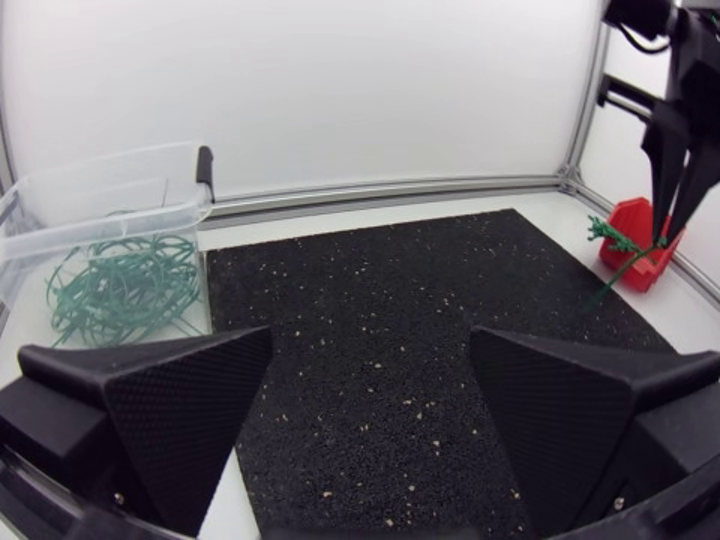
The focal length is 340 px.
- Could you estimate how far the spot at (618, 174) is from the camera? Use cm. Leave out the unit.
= 71.5
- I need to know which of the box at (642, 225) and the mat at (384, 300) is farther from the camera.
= box
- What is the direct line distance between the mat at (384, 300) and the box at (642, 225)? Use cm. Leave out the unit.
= 65.6
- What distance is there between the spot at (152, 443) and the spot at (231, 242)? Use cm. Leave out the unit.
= 47.8
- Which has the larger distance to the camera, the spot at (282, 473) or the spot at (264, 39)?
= spot at (264, 39)
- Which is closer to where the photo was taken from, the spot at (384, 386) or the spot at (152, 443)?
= spot at (152, 443)
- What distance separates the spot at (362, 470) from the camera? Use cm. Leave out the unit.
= 24.6
